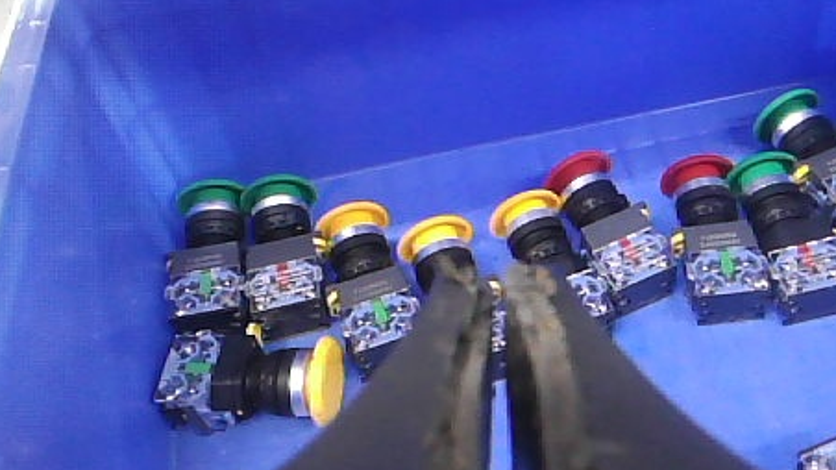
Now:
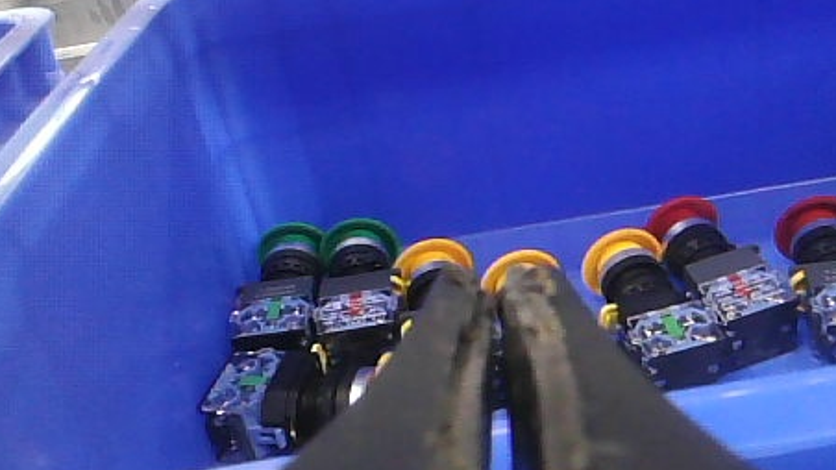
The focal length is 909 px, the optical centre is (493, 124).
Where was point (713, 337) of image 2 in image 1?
[604, 307]
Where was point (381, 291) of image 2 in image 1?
[306, 260]
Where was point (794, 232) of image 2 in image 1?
[677, 186]
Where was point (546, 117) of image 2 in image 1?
[454, 69]
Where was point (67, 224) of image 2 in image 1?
[18, 340]
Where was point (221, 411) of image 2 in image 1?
[172, 400]
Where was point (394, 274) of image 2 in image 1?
[316, 237]
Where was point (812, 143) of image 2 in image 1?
[700, 75]
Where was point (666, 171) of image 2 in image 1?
[566, 104]
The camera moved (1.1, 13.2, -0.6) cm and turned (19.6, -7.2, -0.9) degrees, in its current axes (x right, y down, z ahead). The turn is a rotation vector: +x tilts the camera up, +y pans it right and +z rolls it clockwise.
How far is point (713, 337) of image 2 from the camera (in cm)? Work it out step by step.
Same point in image 1: (604, 307)
Lens distortion: small
Corrected for the turn = (604, 307) rotated by (-19.6, 7.2, 0.9) degrees = (743, 684)
Disparity in y = 684 − 337 = 347 px
Pixels from centre = 684 − 124 = 560 px
Depth = (focal length × move down − pixels from centre × move ahead) / disparity = (909 × 13.2 − 560 × (-0.6)) / 347 = (11998.8 − (-336)) / 347 = 12334.8 / 347 = 35.5 cm
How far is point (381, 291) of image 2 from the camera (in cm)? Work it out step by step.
Same point in image 1: (306, 260)
Lens distortion: small
Corrected for the turn = (306, 260) rotated by (-19.6, 7.2, 0.9) degrees = (404, 601)
Disparity in y = 601 − 291 = 310 px
Pixels from centre = 601 − 124 = 477 px
Depth = (focal length × move down − pixels from centre × move ahead) / disparity = (909 × 13.2 − 477 × (-0.6)) / 310 = (11998.8 − (-286.2)) / 310 = 12285 / 310 = 39.6 cm
